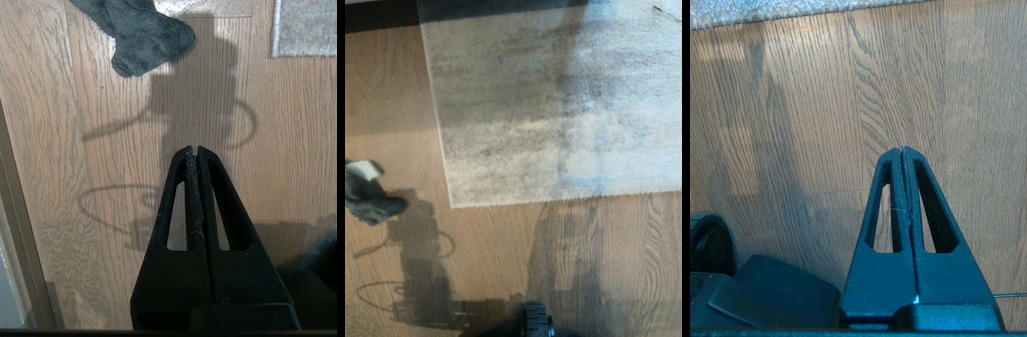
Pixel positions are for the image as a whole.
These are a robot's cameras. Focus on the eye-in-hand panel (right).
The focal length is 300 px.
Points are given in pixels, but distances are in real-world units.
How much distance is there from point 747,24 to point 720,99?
0.120 meters

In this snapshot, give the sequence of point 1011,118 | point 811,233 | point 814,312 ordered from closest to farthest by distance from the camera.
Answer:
point 1011,118, point 814,312, point 811,233

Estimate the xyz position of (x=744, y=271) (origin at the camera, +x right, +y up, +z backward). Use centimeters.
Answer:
(-19.7, -18.0, -53.5)

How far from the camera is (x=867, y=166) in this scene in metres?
0.491

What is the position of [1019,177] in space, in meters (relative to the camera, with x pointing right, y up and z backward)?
(0.258, -0.016, -0.466)

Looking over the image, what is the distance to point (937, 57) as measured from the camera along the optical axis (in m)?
0.411

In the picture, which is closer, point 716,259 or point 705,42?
point 705,42

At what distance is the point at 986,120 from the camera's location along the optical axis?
1.434 feet

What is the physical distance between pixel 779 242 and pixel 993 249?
39.3 cm

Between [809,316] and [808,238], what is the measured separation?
5.23 inches

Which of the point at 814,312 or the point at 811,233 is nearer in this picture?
the point at 814,312

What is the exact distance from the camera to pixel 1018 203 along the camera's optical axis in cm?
48.3

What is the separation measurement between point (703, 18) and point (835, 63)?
182 mm

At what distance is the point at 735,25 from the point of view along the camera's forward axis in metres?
0.425

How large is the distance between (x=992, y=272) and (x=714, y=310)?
458mm

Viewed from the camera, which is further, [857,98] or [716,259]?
[716,259]

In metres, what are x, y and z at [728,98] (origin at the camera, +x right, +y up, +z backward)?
(-0.197, 0.105, -0.470)

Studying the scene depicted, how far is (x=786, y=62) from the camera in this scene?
439 millimetres

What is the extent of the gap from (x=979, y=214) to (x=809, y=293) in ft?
1.071

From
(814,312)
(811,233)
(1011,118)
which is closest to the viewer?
(1011,118)

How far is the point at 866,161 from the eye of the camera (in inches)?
19.18

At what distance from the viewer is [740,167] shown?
518mm

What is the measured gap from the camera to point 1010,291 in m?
0.560
